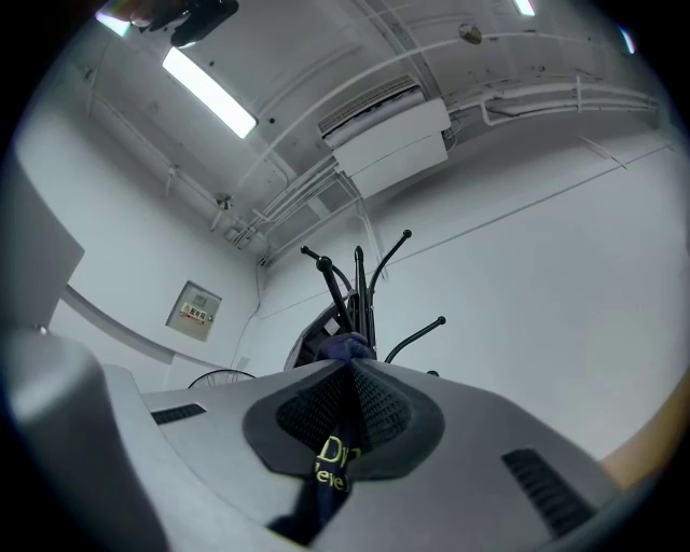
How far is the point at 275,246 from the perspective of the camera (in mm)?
2444

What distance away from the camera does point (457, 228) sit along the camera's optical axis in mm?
1006

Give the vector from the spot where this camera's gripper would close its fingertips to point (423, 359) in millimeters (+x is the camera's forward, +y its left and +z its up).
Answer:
(637, -402, -373)

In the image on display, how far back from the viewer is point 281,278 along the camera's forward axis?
2170mm

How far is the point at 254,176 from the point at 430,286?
2.320 metres

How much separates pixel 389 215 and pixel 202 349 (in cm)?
255.9

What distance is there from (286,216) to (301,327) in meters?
1.442

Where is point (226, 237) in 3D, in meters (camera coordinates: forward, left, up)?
(2.161, 1.841, 0.604)

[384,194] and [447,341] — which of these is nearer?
[447,341]

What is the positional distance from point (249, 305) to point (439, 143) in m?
2.938

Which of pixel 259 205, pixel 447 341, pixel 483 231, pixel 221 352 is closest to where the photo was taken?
pixel 447 341

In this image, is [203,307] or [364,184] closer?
[364,184]

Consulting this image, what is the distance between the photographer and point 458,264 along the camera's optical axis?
0.881m

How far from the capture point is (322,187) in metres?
1.762

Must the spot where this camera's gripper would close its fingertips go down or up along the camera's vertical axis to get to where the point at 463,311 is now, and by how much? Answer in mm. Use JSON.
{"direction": "down", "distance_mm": 127}

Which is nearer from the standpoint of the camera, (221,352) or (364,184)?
(364,184)

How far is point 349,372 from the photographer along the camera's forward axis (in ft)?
0.349

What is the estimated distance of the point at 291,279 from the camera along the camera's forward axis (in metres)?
1.968

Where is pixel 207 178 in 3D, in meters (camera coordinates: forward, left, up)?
(1.603, 1.868, 1.327)

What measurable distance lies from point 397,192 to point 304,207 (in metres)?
1.165

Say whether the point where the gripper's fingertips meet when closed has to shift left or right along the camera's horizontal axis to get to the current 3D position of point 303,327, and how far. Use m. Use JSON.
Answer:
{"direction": "left", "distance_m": 0.374}

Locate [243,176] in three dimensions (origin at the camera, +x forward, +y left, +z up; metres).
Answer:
(1.687, 1.315, 1.284)

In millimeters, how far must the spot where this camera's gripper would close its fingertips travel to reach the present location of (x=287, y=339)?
1538

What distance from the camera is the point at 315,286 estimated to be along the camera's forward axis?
63.35 inches

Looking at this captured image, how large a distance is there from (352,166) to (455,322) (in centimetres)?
146.4

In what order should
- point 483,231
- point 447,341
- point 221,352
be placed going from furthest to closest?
1. point 221,352
2. point 483,231
3. point 447,341

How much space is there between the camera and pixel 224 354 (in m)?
1.630
